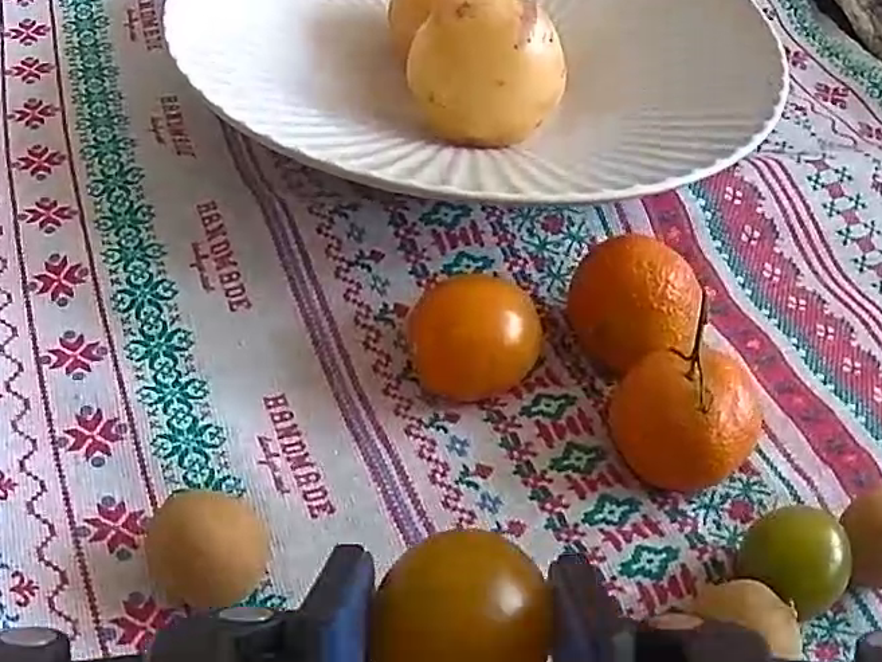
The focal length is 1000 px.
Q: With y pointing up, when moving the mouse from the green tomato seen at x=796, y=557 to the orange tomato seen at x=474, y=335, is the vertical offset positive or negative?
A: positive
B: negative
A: A
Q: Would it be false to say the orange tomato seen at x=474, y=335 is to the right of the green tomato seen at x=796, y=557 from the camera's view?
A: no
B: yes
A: B
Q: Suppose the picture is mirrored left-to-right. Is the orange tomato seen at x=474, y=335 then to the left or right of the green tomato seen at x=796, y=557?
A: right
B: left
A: A
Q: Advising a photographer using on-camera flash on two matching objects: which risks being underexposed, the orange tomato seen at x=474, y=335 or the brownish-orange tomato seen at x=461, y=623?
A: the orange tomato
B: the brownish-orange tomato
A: A
